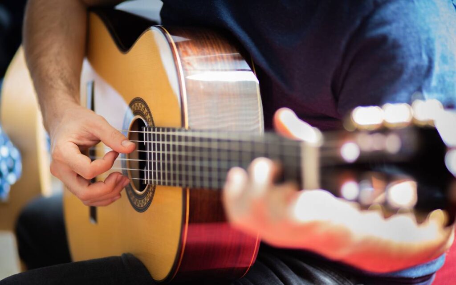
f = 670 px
Query: Can you tell how far the surface at (162, 120) is from the camera?
[A] 70.6 centimeters
[B] 130.0 centimeters
Result: A
Query: Where along the depth axis is the guitar tuning peg at pixel (367, 117), counting from the camera?
[A] 25.7 centimeters
[B] 52.3 centimeters
Result: B
Query: camera to the guitar body at pixel (164, 101) distance pls
[A] 70.4 centimeters
[B] 40.9 centimeters
Result: A
